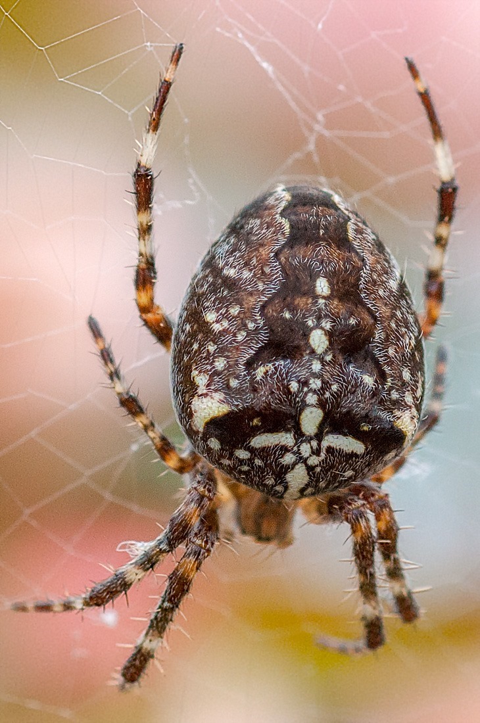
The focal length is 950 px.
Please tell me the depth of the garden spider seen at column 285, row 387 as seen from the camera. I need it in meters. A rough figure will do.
0.03 meters
